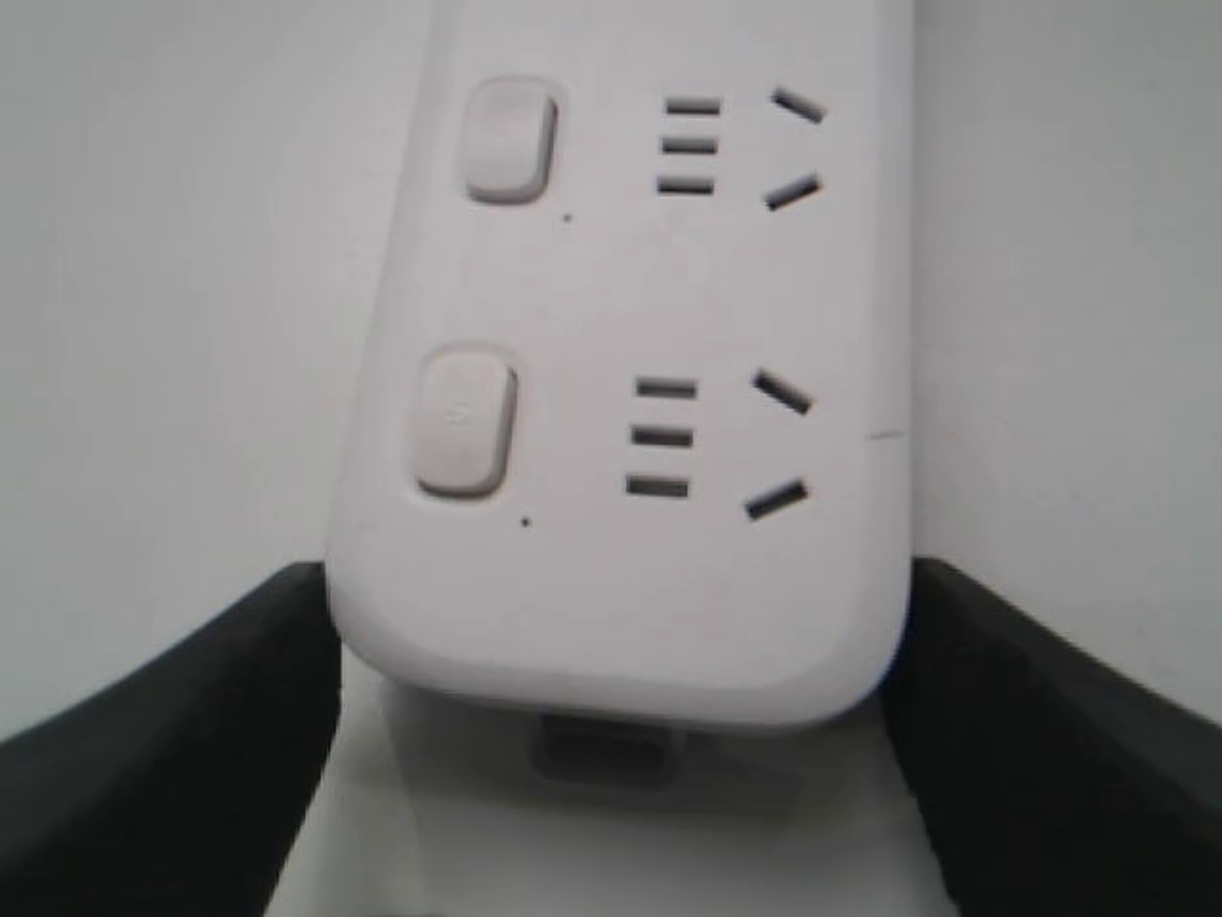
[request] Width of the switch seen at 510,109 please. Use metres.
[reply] about 0.013 metres
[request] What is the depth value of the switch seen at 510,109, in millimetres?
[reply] about 134 millimetres
